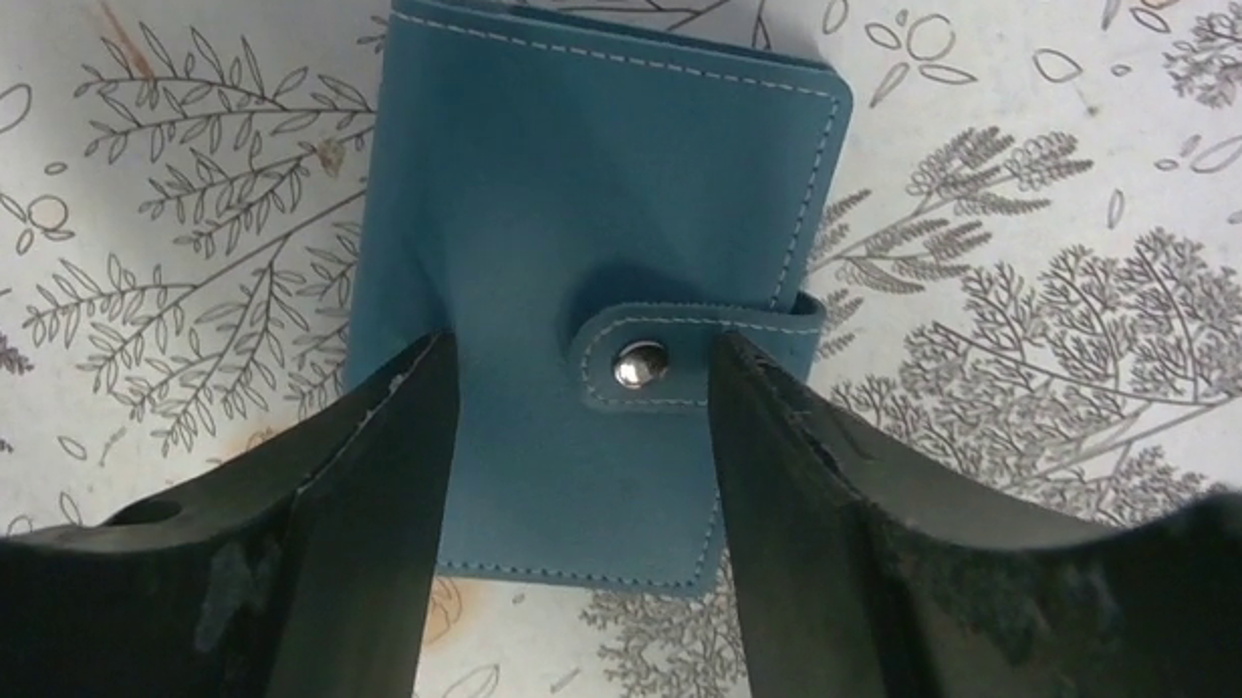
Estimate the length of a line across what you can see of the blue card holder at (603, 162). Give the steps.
Actual size ~ 7.9 cm
Edges: (358, 271), (818, 334)
Size in the image = sqrt((818 - 358)**2 + (334 - 271)**2) = 464 px
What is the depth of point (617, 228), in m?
0.140
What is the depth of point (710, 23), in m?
0.148
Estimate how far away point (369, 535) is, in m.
0.090
